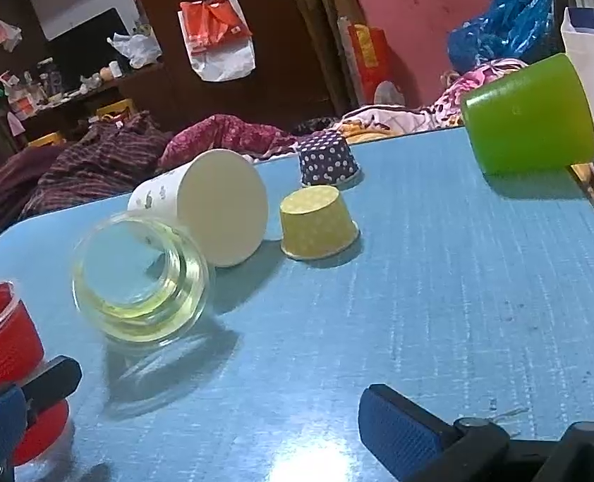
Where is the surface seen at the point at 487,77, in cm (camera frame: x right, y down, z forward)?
(46.0, -38.0, 114.0)

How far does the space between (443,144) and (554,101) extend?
0.130m

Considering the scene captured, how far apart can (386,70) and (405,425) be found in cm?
271.1

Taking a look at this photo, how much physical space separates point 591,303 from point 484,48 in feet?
4.493

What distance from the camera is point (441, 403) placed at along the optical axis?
191 mm

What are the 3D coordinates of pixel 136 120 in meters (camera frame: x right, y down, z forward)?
(-0.491, -0.383, 1.560)

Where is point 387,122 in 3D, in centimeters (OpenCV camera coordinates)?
(22.5, -28.5, 124.3)

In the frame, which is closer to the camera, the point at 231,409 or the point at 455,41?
the point at 231,409

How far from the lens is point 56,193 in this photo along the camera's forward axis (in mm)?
1235

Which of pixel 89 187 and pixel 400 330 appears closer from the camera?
pixel 400 330

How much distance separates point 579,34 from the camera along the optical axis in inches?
25.75

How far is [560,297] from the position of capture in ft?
0.731

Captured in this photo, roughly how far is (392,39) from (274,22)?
27.20 inches

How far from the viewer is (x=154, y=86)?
2735mm

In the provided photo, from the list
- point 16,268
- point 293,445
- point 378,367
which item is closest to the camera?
point 293,445

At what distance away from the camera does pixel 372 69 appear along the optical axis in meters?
2.567

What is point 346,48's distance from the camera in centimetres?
256.8

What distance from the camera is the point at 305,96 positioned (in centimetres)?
257.7

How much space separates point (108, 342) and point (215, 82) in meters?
2.519

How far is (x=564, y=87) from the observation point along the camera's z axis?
28.9 cm

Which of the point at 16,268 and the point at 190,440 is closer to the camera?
the point at 190,440

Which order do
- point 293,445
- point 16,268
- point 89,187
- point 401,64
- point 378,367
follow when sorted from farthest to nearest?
1. point 401,64
2. point 89,187
3. point 16,268
4. point 378,367
5. point 293,445

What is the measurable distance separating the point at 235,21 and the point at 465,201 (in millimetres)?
2341
